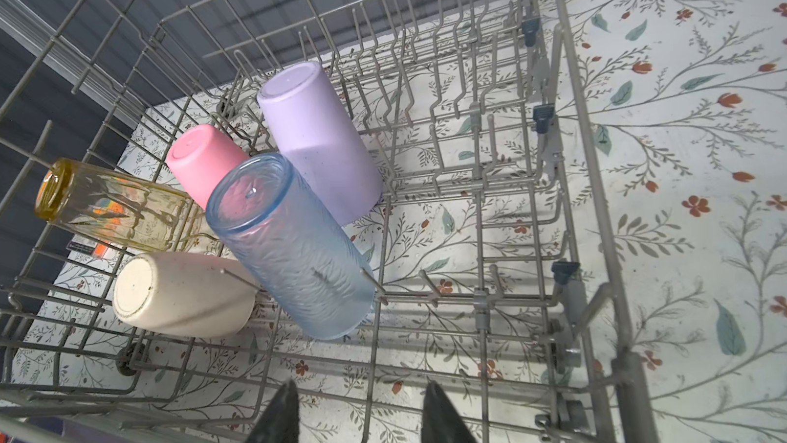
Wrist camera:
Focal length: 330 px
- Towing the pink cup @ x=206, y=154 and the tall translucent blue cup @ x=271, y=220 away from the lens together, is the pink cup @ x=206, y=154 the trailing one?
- no
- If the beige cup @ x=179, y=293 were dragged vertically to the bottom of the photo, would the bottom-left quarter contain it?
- yes
